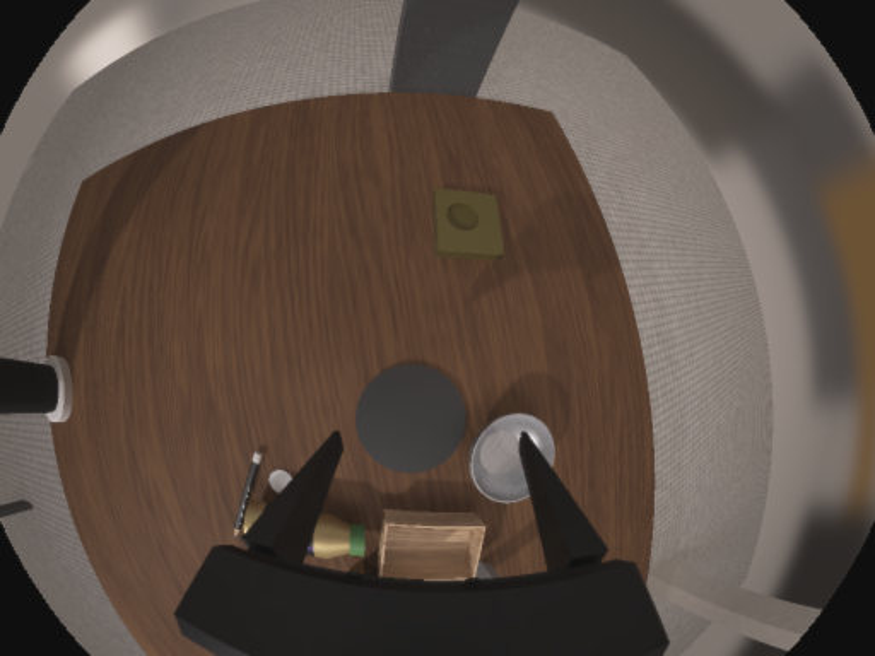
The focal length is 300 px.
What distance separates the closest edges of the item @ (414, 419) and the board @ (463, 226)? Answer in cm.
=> 11
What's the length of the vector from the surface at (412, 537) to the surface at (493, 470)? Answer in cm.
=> 10
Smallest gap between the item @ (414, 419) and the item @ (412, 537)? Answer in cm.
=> 4
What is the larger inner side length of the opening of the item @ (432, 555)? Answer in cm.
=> 9
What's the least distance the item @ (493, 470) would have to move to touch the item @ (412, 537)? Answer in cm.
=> 3
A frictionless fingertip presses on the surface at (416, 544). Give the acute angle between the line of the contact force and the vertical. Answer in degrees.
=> 0
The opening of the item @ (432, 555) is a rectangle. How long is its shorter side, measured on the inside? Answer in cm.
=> 6
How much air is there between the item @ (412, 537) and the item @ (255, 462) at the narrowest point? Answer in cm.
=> 12
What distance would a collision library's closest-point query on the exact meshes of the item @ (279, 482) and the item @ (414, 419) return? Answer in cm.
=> 8
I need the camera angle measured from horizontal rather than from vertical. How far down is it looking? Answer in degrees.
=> 74
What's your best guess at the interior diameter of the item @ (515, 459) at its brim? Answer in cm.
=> 8
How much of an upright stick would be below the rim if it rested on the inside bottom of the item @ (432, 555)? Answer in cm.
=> 3
